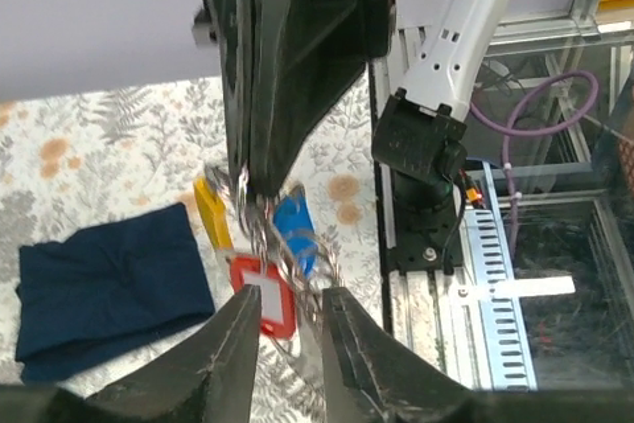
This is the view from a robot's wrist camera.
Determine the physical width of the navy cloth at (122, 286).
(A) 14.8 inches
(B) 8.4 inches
B
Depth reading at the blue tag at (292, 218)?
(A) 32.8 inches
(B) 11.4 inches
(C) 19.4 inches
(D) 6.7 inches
D
